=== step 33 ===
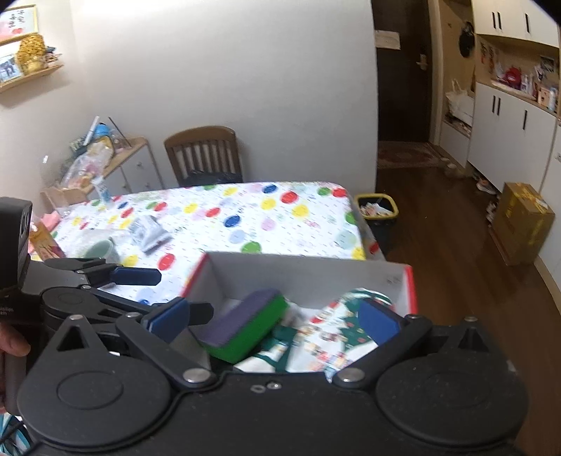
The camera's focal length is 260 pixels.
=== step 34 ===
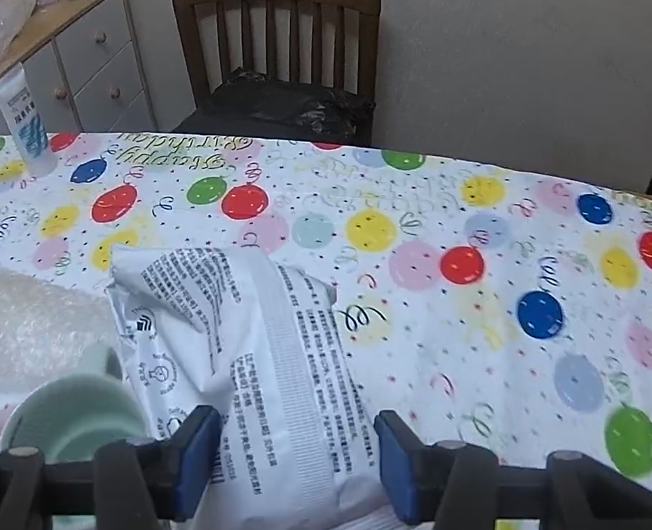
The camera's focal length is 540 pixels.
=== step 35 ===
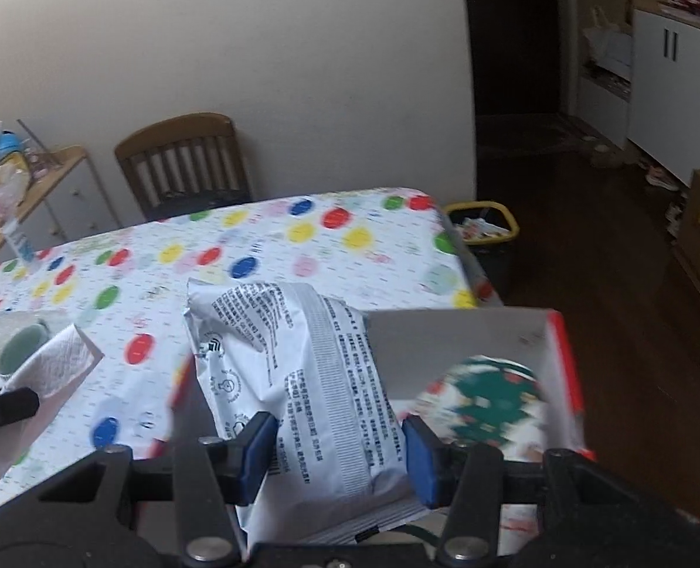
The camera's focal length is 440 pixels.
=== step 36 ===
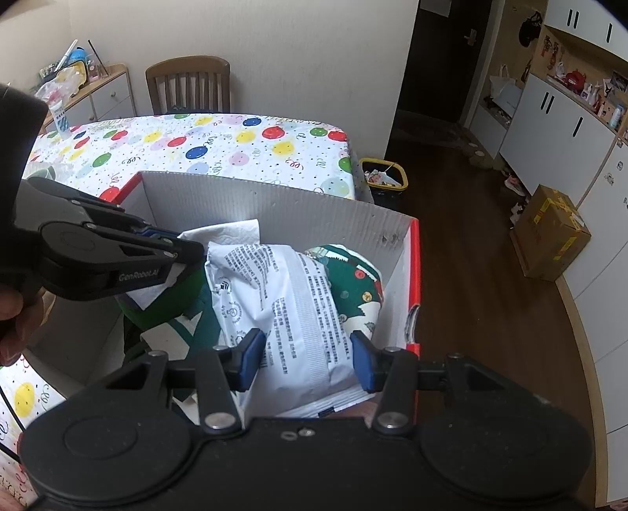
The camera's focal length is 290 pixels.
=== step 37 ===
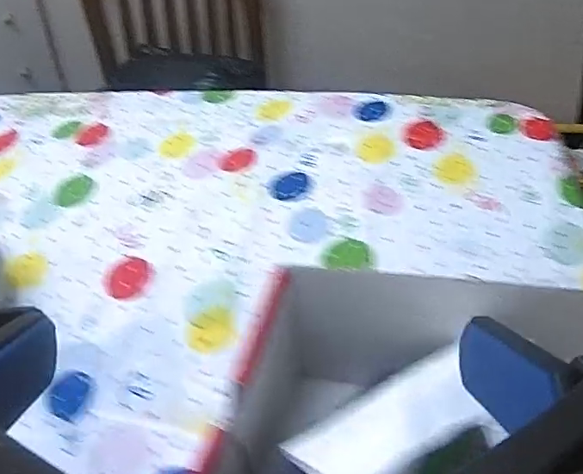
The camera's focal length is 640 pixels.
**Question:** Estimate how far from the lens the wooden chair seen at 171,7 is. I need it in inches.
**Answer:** Approximately 53.1 in.

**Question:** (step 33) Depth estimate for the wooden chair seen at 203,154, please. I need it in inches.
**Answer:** Approximately 53.1 in.

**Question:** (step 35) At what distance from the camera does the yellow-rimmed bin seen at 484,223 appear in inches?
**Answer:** Approximately 54.6 in.

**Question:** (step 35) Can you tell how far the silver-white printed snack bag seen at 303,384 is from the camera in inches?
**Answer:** Approximately 5.2 in.

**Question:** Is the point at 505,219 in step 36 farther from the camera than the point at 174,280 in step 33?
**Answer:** Yes.

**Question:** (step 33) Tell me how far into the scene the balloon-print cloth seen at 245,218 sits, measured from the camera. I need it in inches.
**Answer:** Approximately 23.4 in.

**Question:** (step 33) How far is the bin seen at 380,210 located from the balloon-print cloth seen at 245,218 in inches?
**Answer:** Approximately 38.4 in.

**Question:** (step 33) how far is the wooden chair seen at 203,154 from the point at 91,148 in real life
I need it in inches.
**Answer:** Approximately 24.3 in.

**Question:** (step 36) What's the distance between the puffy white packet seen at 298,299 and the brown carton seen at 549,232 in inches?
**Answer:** Approximately 63.0 in.

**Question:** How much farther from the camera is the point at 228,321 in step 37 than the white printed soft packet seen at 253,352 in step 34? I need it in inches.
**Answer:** 13.7 in.

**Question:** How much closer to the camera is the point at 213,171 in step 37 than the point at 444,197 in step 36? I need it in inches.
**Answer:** 41.1 in.

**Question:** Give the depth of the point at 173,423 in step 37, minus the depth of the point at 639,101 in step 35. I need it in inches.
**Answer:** -54.7 in.

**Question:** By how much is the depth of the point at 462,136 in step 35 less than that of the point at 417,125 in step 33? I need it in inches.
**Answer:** 44.7 in.

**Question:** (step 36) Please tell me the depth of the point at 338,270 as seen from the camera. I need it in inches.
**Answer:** Approximately 7.1 in.

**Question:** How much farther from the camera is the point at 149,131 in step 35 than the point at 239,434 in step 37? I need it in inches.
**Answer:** 34.9 in.

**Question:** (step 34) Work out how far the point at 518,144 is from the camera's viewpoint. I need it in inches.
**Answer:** Approximately 46.7 in.

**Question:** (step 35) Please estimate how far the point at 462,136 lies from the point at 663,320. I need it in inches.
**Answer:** Approximately 38.1 in.

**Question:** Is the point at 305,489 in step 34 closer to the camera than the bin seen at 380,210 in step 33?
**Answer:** Yes.

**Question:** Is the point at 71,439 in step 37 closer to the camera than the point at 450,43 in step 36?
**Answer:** Yes.

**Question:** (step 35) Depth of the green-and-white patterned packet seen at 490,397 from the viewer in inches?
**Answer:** Approximately 10.0 in.

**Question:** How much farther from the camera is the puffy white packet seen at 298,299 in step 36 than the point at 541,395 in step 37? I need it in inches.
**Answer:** 1.5 in.

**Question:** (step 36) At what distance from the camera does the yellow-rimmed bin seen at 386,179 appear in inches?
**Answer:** Approximately 50.2 in.

